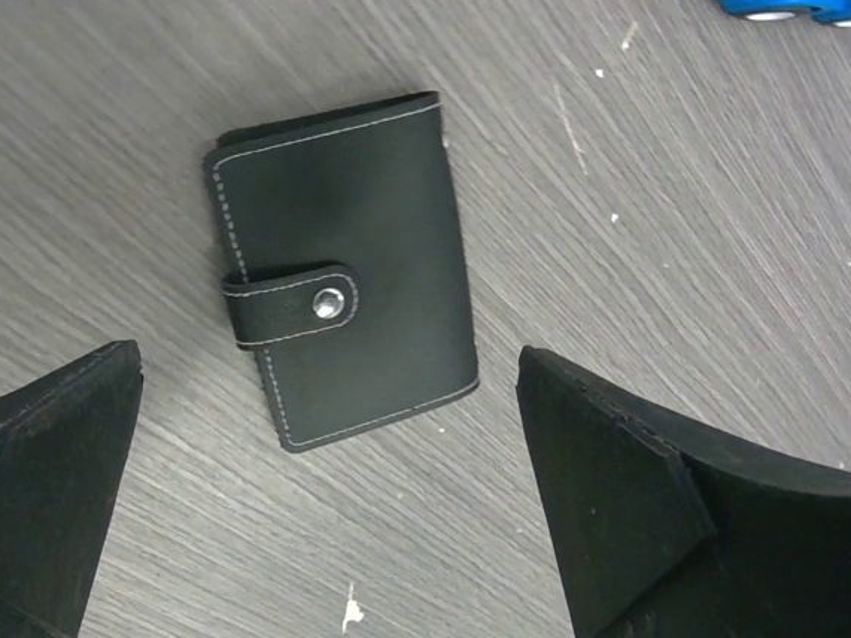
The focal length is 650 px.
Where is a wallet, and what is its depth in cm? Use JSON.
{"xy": [345, 286], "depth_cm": 20.0}
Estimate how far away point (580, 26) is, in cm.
22.9
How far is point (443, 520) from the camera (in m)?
0.260
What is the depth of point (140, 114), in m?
0.187
